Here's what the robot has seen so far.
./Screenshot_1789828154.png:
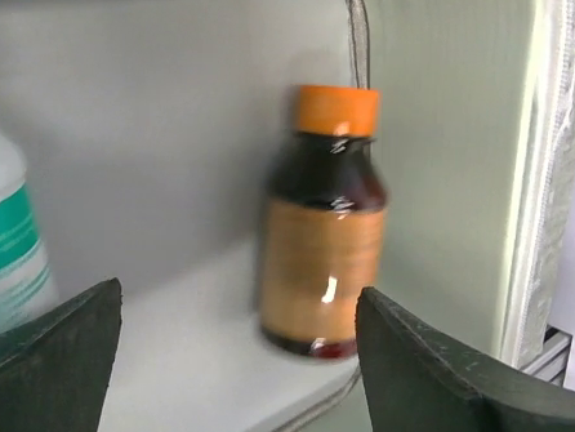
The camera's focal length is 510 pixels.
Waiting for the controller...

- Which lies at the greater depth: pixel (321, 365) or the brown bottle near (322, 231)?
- pixel (321, 365)
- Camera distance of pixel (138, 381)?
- about 189 millimeters
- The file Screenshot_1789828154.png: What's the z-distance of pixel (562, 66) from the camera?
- about 165 millimeters
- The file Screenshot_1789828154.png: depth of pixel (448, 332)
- about 224 millimeters
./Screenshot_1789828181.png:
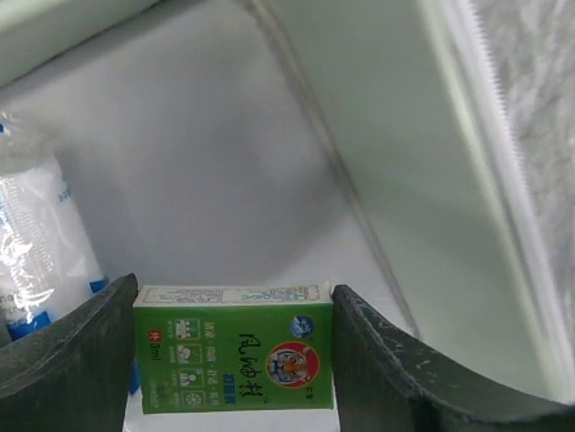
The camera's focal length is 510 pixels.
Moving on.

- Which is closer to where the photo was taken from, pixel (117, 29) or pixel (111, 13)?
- pixel (111, 13)
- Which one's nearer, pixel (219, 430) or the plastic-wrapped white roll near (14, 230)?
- the plastic-wrapped white roll near (14, 230)
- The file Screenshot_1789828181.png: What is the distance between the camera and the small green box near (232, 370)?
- about 135 millimeters
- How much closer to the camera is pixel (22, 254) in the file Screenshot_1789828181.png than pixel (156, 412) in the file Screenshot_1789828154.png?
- 65 millimeters
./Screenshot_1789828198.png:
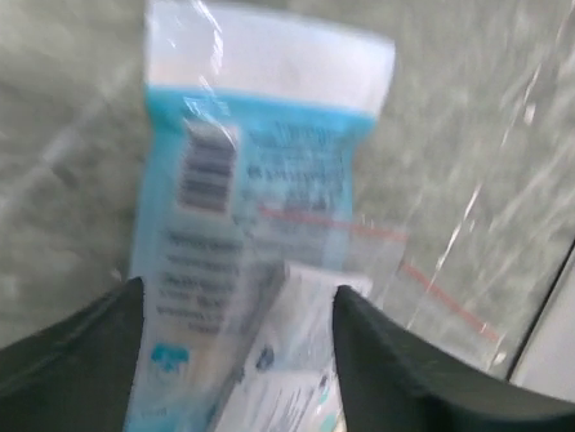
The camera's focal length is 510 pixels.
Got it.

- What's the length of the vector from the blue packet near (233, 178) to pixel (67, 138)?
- about 55 millimeters
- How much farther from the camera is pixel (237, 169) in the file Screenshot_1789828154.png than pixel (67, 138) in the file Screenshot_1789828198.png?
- 38 millimeters
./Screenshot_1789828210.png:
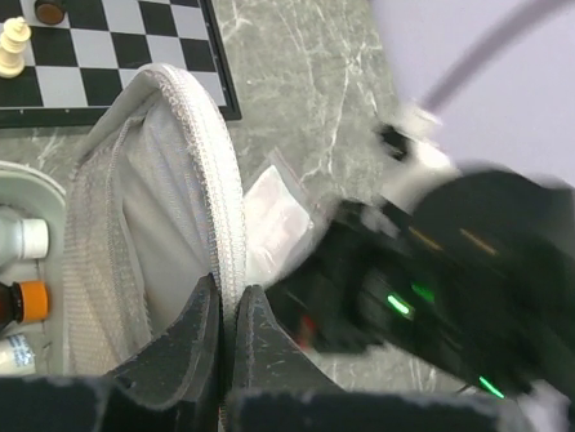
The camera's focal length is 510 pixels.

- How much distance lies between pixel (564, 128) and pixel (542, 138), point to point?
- about 28 millimeters
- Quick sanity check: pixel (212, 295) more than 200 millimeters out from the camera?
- no
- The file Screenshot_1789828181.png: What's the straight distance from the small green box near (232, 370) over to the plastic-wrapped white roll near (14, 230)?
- about 70 millimeters
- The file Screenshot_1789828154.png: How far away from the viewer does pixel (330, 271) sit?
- about 185 millimeters
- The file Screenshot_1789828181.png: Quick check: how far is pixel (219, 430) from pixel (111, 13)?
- about 157 millimeters
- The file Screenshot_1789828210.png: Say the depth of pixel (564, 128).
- about 628 millimeters
